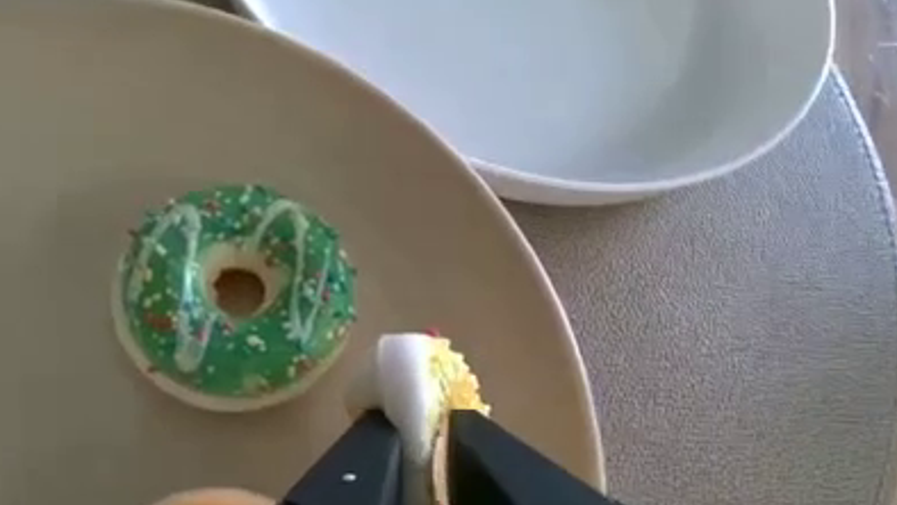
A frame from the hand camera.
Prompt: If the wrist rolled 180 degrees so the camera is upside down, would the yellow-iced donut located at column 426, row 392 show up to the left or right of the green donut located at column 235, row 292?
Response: left

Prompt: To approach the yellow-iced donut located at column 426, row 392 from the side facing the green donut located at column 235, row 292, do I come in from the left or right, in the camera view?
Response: left

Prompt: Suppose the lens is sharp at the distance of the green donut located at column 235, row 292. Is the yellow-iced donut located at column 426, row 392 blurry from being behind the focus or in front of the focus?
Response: in front of the focus

